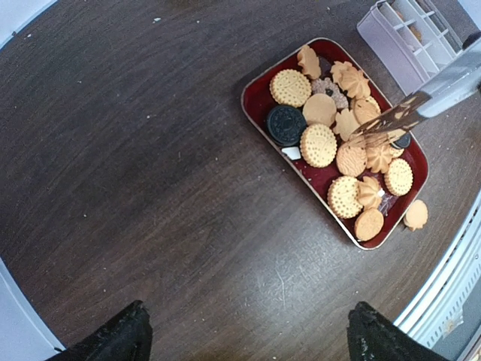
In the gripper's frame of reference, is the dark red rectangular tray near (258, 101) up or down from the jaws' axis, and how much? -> up: 6.2 cm
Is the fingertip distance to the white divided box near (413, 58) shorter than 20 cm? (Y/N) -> N
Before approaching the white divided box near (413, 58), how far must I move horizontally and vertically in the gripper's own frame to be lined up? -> right: 22.3 cm, up: 14.0 cm
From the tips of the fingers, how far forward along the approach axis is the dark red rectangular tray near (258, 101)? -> 22.7 cm
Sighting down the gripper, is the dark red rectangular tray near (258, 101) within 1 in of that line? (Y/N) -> N
